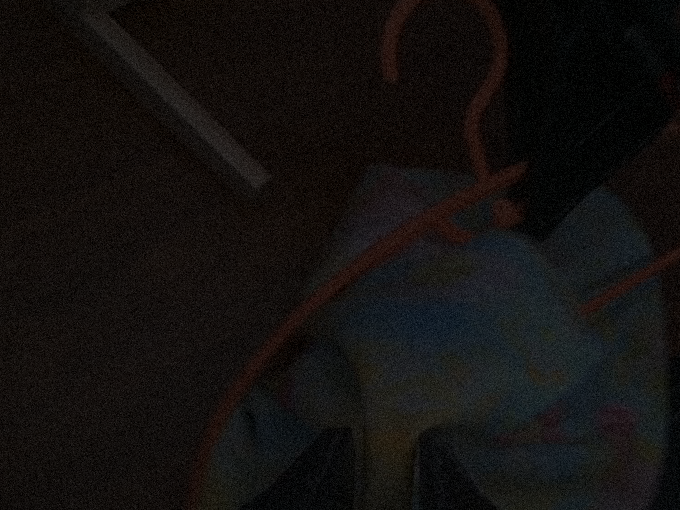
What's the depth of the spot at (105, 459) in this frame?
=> 32.9 cm
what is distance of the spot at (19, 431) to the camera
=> 32.5 cm
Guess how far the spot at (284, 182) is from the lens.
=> 41.2 cm
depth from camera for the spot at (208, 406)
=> 35.0 cm
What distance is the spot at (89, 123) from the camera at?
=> 39.6 cm
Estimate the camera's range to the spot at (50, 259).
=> 36.1 cm
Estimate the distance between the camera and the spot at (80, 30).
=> 40.4 cm
